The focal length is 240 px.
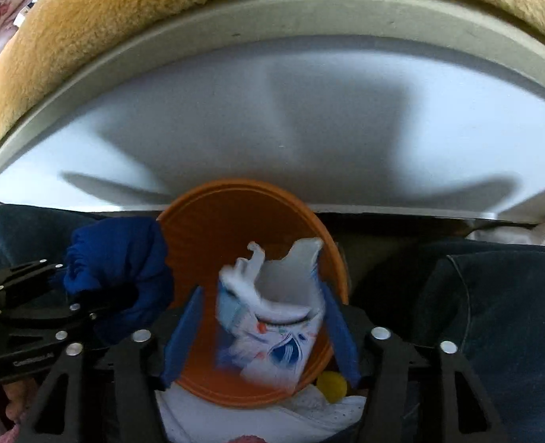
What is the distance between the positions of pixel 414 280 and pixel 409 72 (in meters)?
0.201

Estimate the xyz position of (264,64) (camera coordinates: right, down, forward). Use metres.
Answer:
(-0.004, -0.090, 0.119)

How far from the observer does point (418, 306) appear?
189 millimetres

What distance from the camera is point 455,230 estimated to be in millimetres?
387

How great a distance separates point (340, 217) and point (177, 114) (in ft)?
1.115

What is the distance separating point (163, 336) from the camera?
2.92 inches

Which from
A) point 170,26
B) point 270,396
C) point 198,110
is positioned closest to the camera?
point 170,26

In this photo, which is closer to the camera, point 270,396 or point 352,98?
point 352,98

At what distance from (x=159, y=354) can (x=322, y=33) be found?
0.454 feet

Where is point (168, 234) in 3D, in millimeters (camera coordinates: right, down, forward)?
(-126, 15, 279)

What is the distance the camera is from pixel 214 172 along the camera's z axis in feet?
0.970

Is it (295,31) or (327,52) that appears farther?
(327,52)

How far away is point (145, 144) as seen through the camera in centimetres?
22.0

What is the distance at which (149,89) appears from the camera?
13.6 centimetres

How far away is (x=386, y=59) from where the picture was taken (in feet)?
0.331

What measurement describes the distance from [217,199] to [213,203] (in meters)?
0.011

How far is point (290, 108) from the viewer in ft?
0.537
